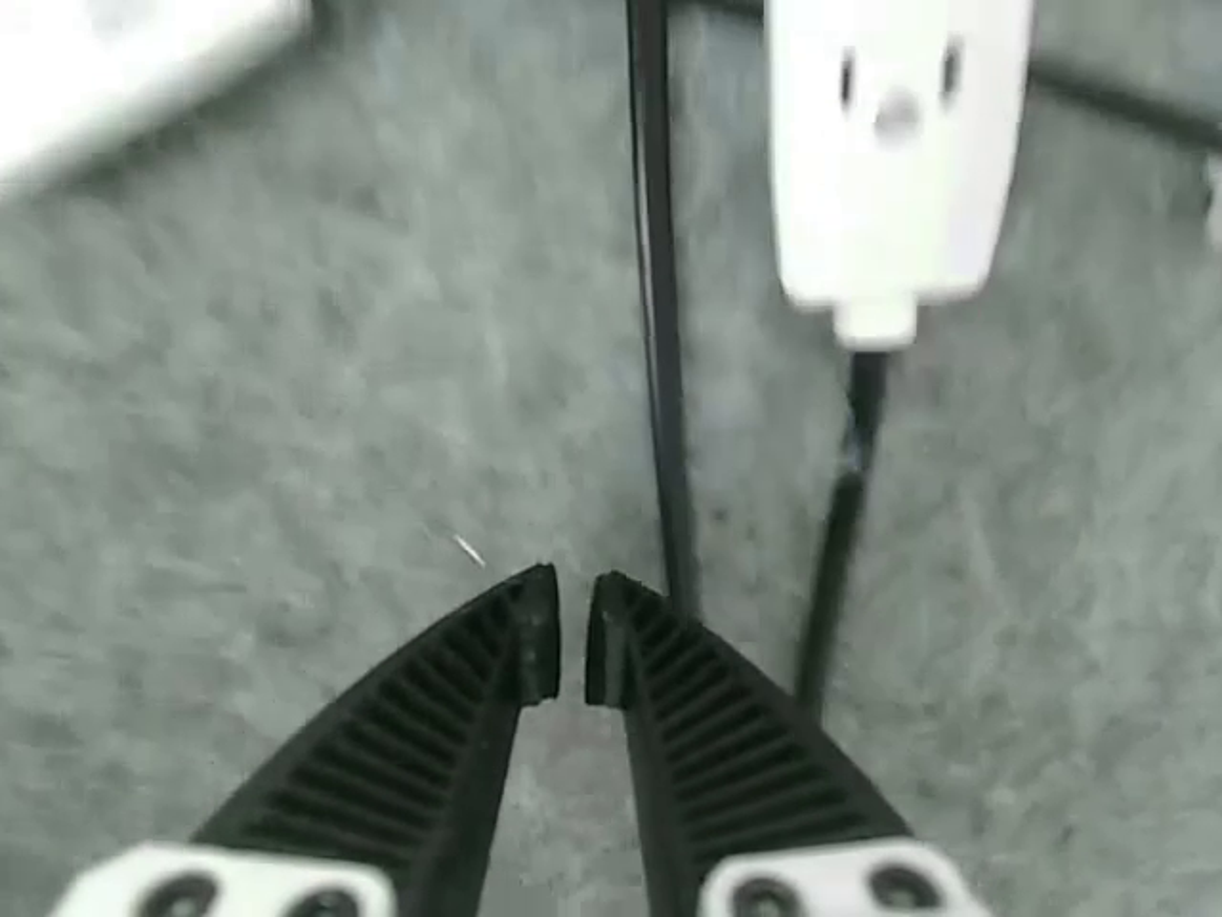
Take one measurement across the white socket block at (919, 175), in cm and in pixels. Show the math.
True span ~ 3.2 cm
Edge pixels: (772, 175), (1011, 175)
Span in the image = 1011 - 772 = 239 px
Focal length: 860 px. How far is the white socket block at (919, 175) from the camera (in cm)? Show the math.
Distance from the camera = focal length * true span / span in the image = 860 * 3.2 / 239 = 11.5 cm
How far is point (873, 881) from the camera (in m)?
0.075
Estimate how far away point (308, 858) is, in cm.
7.6
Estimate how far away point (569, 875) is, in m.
0.159
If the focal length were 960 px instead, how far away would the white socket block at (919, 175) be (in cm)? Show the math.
Distance from the camera = focal length * true span / span in the image = 960 * 3.2 / 239 = 12.9 cm
